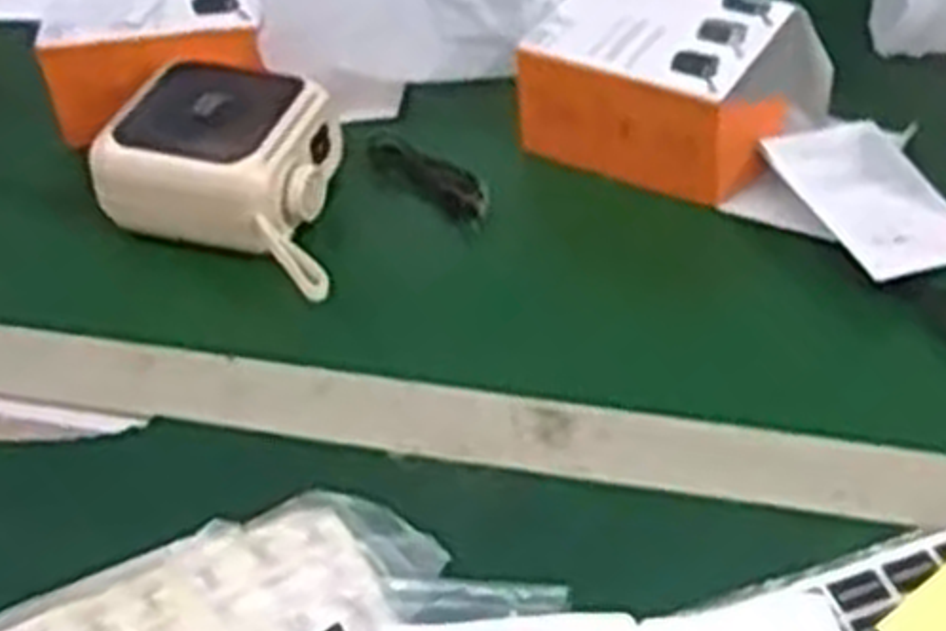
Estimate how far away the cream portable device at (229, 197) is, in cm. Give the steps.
Edge pixels: (86, 163), (341, 163)
True size ≈ 12.3 cm
Size in pixels = 341 − 86 = 255 px
Focal length ≈ 1470 px
Distance from the camera = focal length × true size ÷ size in pixels = 1470 × 12.3 ÷ 255 = 70.9 cm
